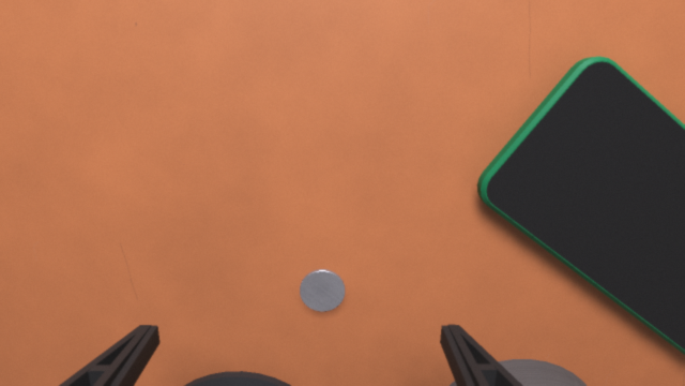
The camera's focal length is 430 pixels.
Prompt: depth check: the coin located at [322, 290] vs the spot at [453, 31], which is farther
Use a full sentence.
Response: Between the coin located at [322, 290] and the spot at [453, 31], the object deeper in the scene is the coin located at [322, 290].

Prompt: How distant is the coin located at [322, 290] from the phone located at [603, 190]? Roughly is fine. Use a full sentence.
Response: The coin located at [322, 290] lies at a distance from the phone located at [603, 190] of about 5 inches.

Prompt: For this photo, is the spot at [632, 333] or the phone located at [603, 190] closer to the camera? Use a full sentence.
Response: Depth-wise, of the spot at [632, 333] and the phone located at [603, 190], the nearer is the phone located at [603, 190].

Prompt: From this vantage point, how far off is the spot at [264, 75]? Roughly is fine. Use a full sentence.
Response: The spot at [264, 75] appears at a camera distance of 7 inches.

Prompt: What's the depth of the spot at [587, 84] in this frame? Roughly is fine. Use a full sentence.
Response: The spot at [587, 84] is at a depth of 7 inches.

